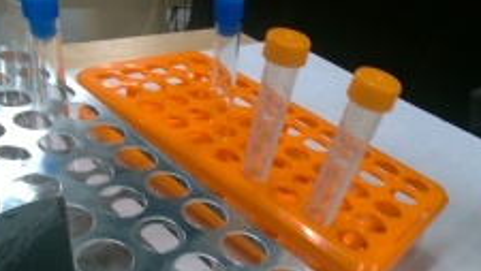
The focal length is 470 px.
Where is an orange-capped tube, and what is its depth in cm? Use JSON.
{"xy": [373, 92], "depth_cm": 19.4}
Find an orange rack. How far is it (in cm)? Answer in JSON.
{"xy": [152, 90], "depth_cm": 33.1}
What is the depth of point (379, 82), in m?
0.20
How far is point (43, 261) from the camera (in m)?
0.08
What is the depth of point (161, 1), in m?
1.77
